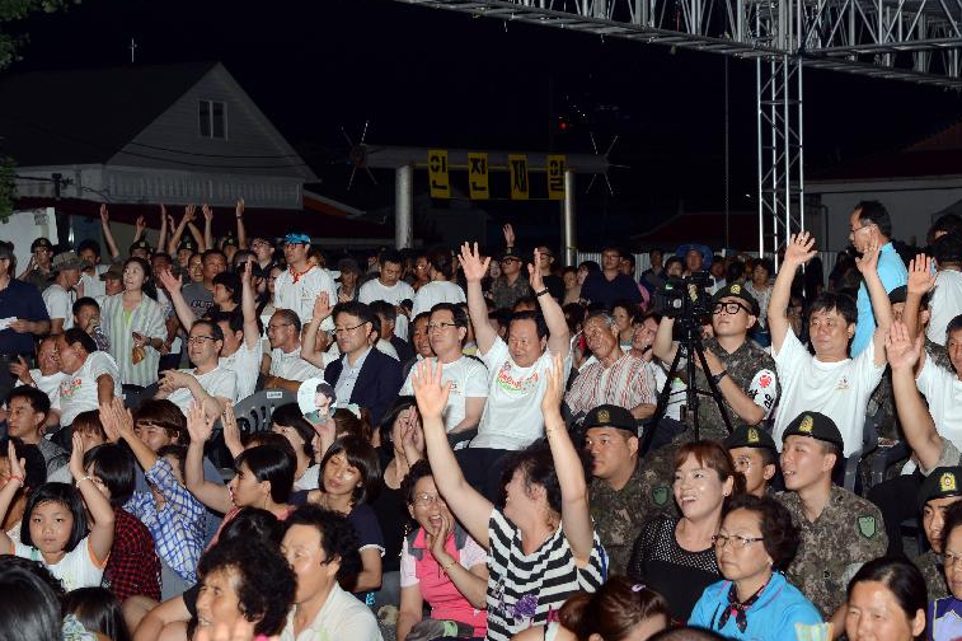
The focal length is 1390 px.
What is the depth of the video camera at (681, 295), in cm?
738.3
